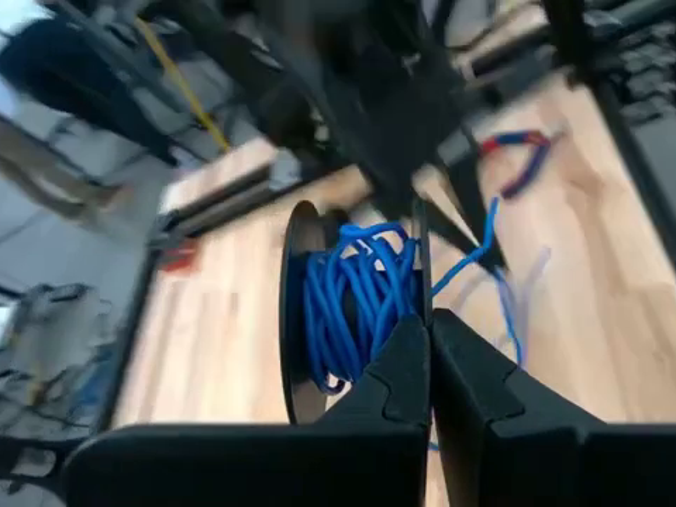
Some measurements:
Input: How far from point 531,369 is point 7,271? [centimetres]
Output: 415.5
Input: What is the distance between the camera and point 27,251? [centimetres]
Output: 362.1
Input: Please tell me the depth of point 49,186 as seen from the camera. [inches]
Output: 121.2
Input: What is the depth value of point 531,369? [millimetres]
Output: 376
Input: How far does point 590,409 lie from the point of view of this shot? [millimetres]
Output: 334
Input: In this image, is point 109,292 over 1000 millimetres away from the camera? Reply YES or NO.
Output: YES.
